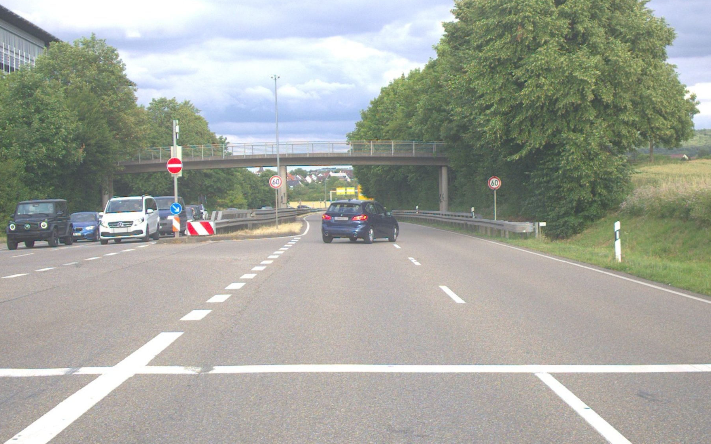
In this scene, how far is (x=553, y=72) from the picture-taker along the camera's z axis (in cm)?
5300

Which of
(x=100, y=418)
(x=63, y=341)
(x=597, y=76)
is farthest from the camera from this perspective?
(x=597, y=76)

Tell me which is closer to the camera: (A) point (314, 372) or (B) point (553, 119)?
(A) point (314, 372)

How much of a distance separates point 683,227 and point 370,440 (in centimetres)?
3512

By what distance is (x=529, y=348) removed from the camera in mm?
13842

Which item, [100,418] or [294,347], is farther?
[294,347]

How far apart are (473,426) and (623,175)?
44.8 metres

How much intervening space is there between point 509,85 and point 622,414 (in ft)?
148

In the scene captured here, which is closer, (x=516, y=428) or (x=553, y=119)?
(x=516, y=428)

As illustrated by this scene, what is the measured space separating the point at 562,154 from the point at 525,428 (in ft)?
154

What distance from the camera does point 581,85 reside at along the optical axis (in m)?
52.6

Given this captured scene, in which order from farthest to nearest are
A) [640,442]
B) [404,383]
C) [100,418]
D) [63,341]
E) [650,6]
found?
[650,6], [63,341], [404,383], [100,418], [640,442]

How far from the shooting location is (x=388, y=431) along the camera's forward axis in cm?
889

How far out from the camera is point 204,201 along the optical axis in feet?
162

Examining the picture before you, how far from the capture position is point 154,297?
21.1 meters

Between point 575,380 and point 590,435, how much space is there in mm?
2594

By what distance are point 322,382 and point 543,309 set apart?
7.97m

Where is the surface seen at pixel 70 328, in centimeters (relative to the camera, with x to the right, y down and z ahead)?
(-339, 125, 1614)

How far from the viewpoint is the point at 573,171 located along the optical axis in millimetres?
53417

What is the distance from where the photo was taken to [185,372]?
468 inches

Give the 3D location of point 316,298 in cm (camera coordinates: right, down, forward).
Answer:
(-59, 116, 2073)

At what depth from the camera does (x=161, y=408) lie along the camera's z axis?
32.5 feet

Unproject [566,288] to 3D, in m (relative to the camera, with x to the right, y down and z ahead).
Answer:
(3.61, 1.14, 23.14)
